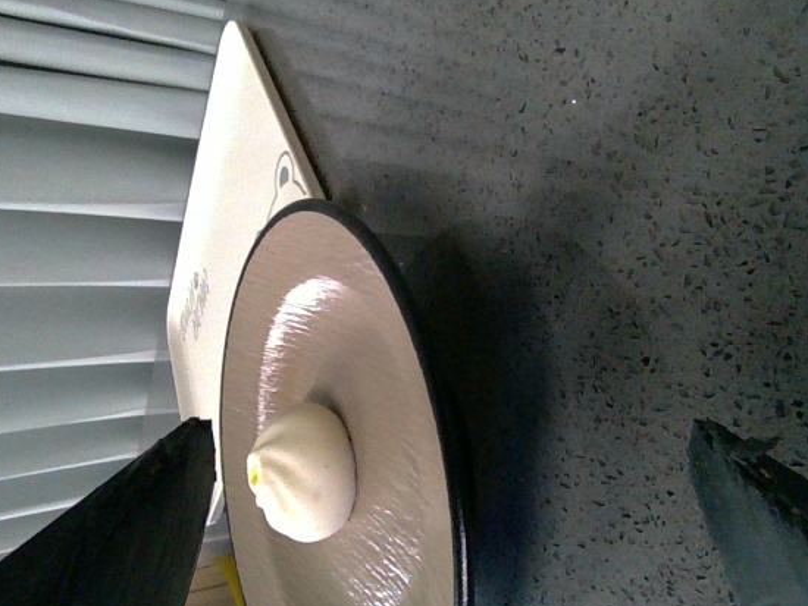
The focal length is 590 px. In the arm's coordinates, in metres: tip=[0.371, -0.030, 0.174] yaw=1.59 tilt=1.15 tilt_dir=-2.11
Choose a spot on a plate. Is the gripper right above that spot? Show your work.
Plate: at (322, 333)
Going straight down, the gripper lands at: (710, 401)
Error right in the image: about -0.169 m
Error up in the image: about 0.004 m
Image right, in the arm's axes = (cos(yaw), sin(yaw)) = (cos(1.59), sin(1.59)) = (-0.019, 1.000)
Image up, in the arm's axes = (-sin(yaw), cos(yaw)) = (-1.000, -0.019)
Move = error right * image right + error up * image up = -0.169 * (-0.019, 1.000) + 0.004 * (-1.000, -0.019) = (-0.001, -0.169) m
New position = tip + move = (0.371, -0.030) + (-0.001, -0.169) = (0.370, -0.199) m
Distance to move = sqrt((-0.001)^2 + (-0.169)^2) = 0.169 m
Lined up (within 0.02 m)? 0.169 >= 0.02, so no
